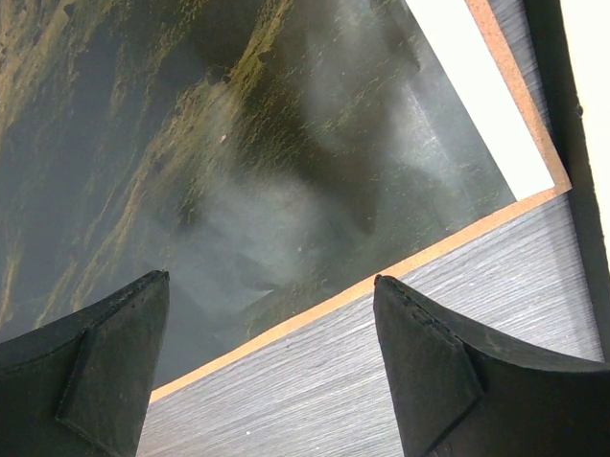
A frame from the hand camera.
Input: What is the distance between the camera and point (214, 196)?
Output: 15.1 cm
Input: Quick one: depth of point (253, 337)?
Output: 19.5 cm
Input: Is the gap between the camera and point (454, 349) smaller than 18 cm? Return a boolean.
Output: True
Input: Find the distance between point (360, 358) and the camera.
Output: 21.0 cm
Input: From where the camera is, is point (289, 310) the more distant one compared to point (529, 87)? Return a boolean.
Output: True
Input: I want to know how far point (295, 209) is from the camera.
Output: 15.5 cm
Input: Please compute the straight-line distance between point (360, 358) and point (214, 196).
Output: 11.5 cm
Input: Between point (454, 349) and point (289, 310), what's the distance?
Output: 10.9 cm
